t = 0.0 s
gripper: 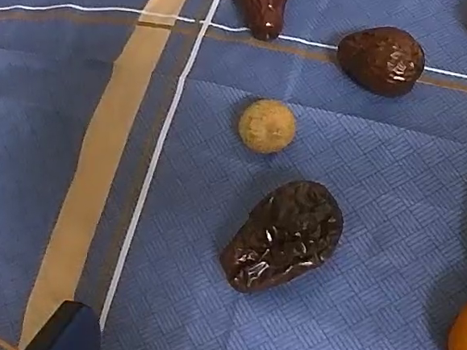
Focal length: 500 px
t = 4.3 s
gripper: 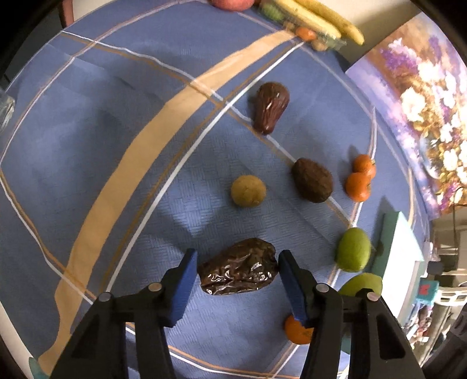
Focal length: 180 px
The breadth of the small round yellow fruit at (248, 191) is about 0.027 meters.
